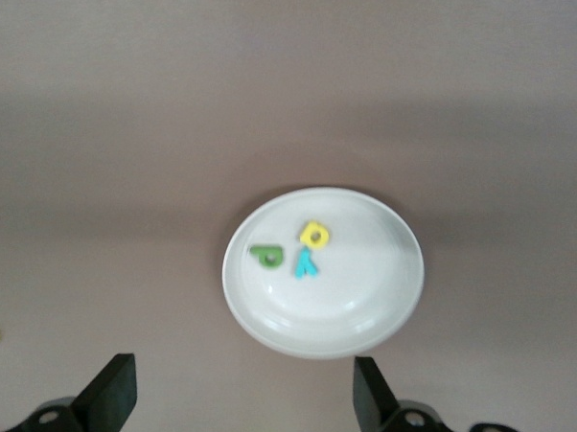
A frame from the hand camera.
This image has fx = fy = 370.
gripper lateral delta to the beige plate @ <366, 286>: Right by 4.4in
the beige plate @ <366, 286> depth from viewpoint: 15.5in
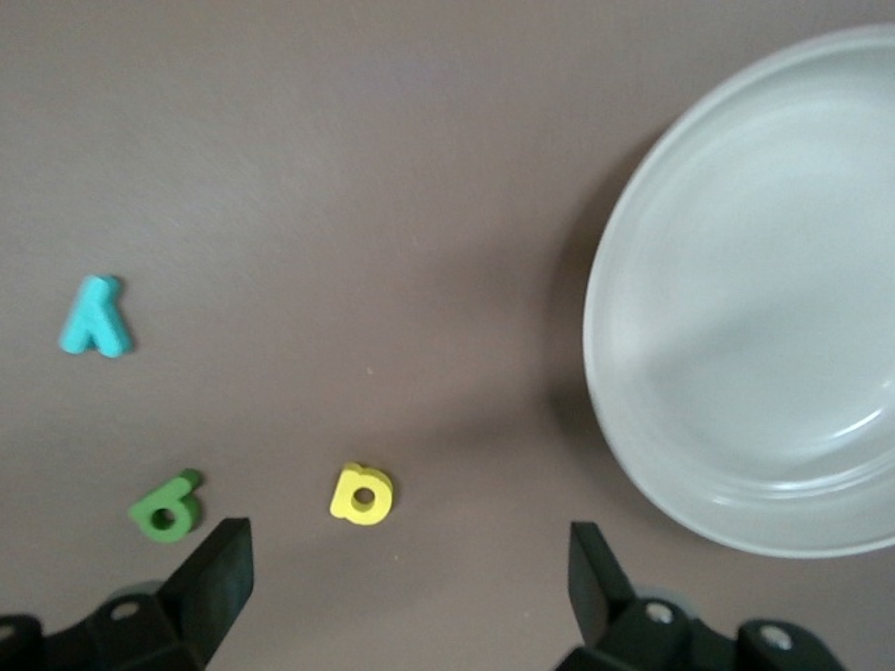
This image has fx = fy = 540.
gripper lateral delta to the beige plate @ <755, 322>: Right by 5.4in
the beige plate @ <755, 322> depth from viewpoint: 8.8in
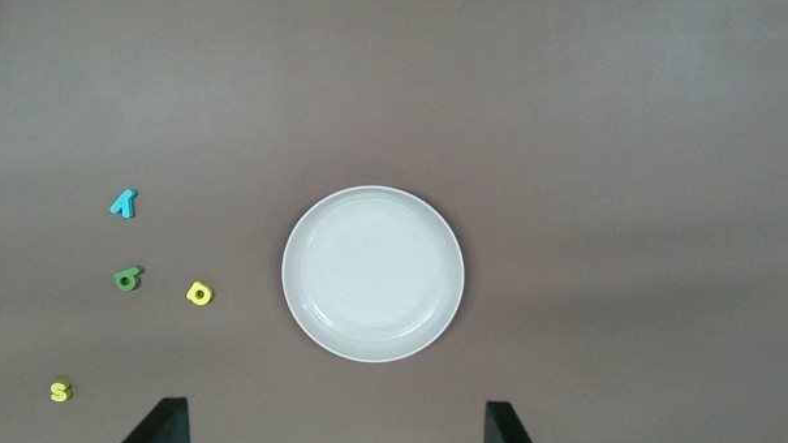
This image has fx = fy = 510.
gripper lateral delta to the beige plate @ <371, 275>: Right by 0.5in
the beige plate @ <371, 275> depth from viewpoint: 22.4in
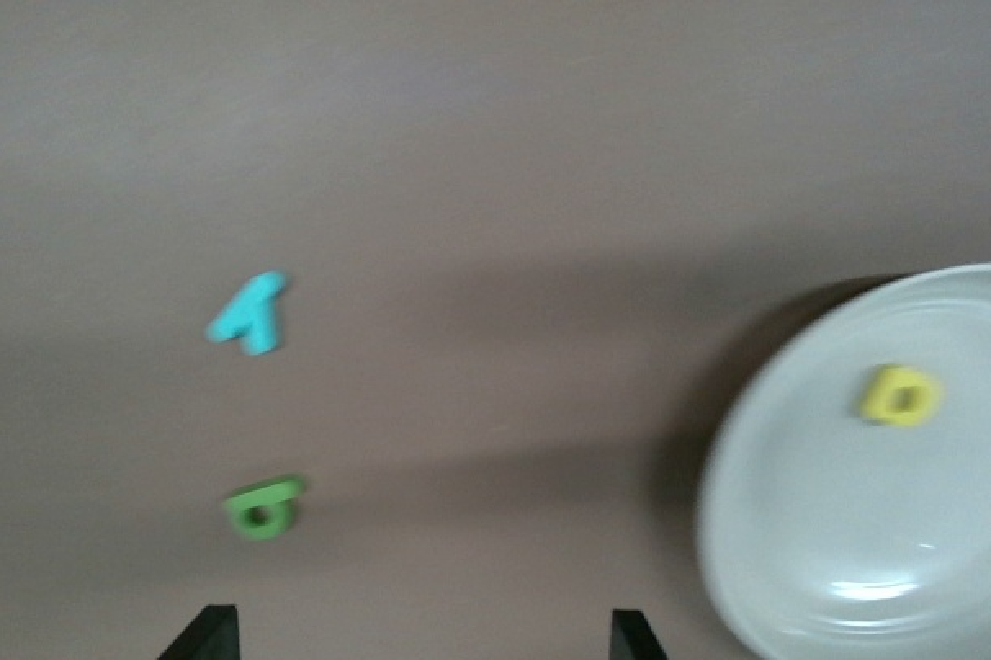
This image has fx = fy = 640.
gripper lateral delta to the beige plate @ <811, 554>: Right by 6.7in
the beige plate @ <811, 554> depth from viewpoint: 11.5in
